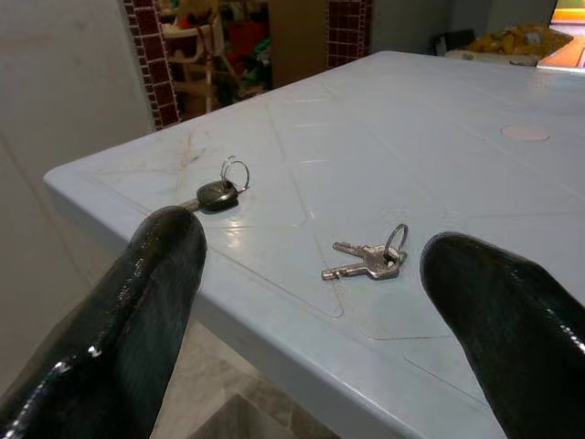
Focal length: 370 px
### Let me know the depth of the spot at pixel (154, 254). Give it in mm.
76 millimetres

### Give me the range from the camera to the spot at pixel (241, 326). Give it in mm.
219 millimetres

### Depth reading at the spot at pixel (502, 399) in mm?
74 millimetres

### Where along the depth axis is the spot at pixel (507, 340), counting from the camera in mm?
72 millimetres

